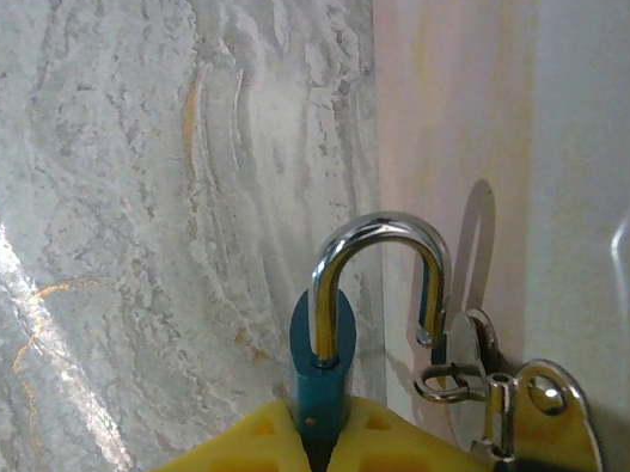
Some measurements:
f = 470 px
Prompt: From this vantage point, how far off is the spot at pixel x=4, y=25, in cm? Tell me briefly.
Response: The spot at pixel x=4, y=25 appears at a camera distance of 10.6 centimetres.

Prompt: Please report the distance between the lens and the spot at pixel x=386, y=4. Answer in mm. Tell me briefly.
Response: Measured from the camera, the spot at pixel x=386, y=4 is 114 millimetres away.

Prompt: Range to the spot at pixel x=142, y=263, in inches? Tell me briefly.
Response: The z-distance from the camera to the spot at pixel x=142, y=263 is 4.6 inches.

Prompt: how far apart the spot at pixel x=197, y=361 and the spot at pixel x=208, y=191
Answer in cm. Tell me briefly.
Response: Going straight from the spot at pixel x=197, y=361 to the spot at pixel x=208, y=191 covers 4.5 centimetres.

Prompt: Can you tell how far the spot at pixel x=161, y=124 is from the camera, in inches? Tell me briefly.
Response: The spot at pixel x=161, y=124 sits 4.5 inches from the camera.

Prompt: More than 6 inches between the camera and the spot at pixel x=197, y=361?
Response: no

